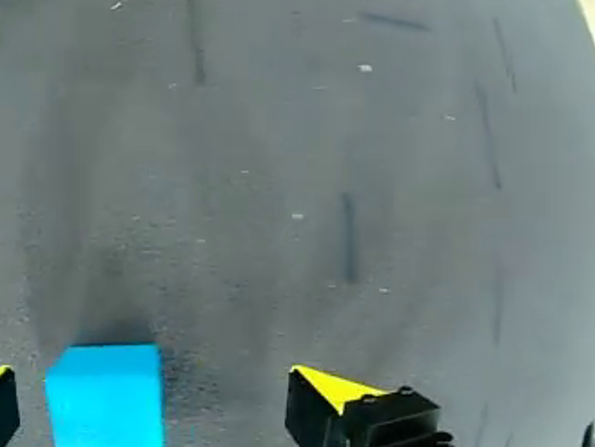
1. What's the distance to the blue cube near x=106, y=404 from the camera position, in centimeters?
7.9 cm
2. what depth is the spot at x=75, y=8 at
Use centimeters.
10.4 cm
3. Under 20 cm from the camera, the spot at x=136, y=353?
Yes
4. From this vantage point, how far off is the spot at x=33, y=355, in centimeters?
9.7 cm
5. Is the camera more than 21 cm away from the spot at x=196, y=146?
No
